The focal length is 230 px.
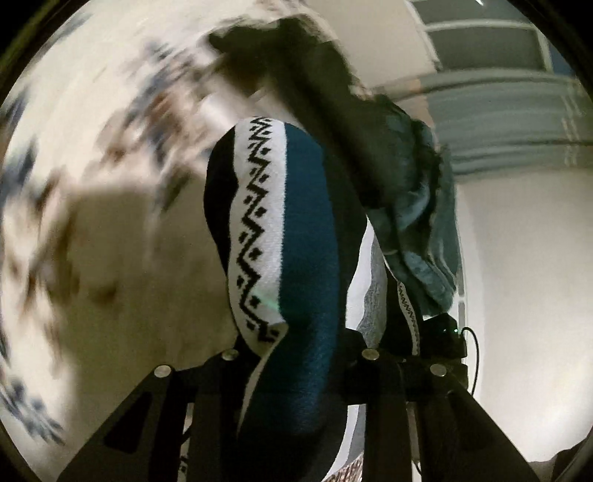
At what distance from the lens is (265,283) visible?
0.235 feet

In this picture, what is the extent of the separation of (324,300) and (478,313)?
133.1 centimetres

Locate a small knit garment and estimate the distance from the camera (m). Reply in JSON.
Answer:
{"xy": [292, 237], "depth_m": 0.073}

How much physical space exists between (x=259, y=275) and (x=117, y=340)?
0.16 m

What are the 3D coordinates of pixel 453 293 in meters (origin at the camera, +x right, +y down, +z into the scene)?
(0.748, 0.198, 0.879)

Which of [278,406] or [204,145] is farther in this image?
[204,145]

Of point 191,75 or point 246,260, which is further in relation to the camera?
point 191,75

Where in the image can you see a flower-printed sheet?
(92,230)

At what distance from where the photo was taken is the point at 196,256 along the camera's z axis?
21.2cm

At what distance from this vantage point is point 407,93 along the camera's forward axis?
3.206 ft

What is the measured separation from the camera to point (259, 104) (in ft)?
0.70

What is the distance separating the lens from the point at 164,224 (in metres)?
0.18

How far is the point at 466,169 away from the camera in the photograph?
1.25m

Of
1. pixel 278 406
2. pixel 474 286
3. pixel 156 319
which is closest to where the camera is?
pixel 278 406

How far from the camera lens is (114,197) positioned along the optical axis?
5.66 inches

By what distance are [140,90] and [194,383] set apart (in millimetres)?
267

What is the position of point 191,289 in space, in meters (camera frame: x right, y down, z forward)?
(-0.102, 0.037, 0.204)

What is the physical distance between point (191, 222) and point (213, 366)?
0.17m

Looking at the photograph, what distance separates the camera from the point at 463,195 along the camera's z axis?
127.8 centimetres
